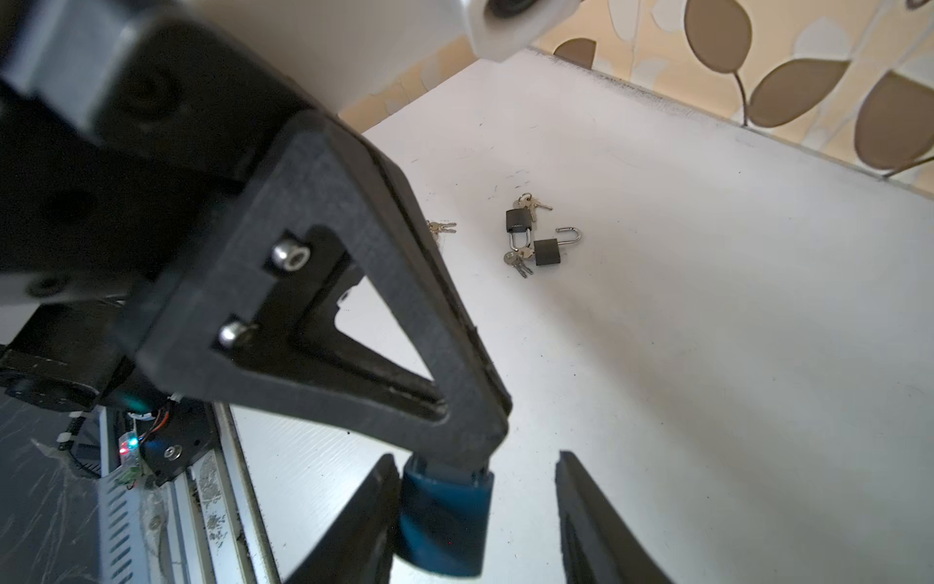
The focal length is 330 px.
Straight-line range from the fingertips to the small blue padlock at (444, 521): 1.4cm.
